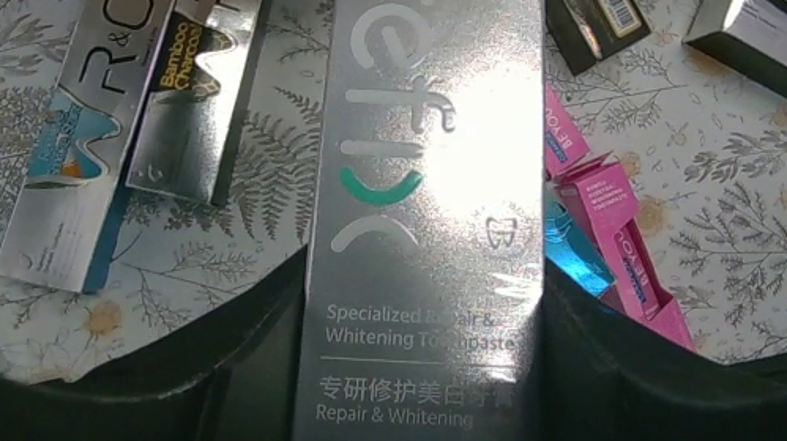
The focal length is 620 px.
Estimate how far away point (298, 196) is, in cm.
39.3
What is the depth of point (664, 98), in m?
0.451
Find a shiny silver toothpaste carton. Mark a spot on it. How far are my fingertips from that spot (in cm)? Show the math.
Where the fingertips would meet: pixel (421, 258), depth ≈ 14.9 cm
Shiny silver toothpaste carton: pixel (63, 229), depth ≈ 32.9 cm
Ahead = object depth − fingertip depth = 32.9 − 14.9 = 18.0 cm
Right of the fingertips ≈ -19.3 cm
Down from the fingertips ≈ 0.6 cm
Total distance = √(ahead² + right² + down²) = √(18.0² + (-19.3)² + 0.6²) = 26.4 cm
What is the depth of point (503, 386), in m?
0.105
